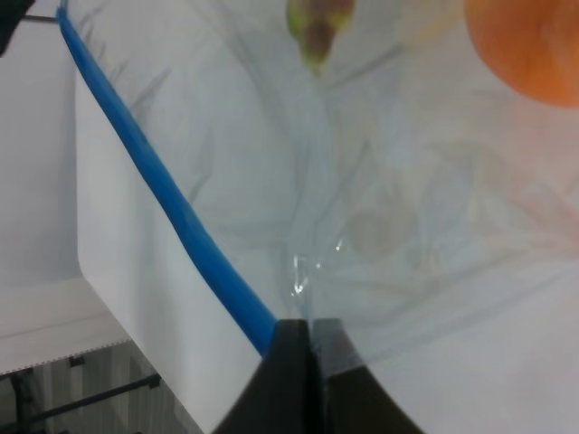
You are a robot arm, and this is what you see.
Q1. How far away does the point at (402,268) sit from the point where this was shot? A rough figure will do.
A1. Roughly 32 centimetres

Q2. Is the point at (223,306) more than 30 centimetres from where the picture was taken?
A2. Yes

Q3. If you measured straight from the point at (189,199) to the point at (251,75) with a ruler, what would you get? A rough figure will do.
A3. Roughly 14 centimetres

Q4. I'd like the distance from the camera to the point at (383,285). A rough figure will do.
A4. Roughly 33 centimetres

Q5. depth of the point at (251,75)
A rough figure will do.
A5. Roughly 41 centimetres

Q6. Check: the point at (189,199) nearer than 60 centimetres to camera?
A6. Yes

